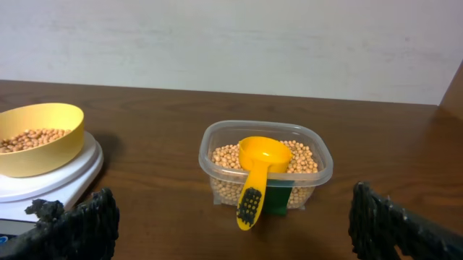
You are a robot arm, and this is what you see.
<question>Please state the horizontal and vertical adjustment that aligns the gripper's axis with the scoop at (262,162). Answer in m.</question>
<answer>0.037 meters to the right; 0.075 meters down</answer>
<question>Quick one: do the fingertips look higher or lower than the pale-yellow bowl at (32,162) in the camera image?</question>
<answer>Lower</answer>
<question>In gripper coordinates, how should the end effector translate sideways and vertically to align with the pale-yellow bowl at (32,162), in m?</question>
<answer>0.215 meters to the left; 0.067 meters down</answer>
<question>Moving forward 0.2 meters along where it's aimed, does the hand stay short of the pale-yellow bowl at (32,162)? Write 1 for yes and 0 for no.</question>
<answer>0</answer>
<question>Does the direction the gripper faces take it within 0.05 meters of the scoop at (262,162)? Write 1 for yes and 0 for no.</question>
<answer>0</answer>
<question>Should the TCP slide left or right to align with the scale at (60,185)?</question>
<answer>Left</answer>
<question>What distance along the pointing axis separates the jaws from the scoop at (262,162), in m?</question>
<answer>0.156 meters</answer>
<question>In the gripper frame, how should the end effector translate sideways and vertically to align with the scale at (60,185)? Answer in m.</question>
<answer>0.203 meters to the left; 0.106 meters down</answer>
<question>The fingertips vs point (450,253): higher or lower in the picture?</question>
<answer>Higher</answer>
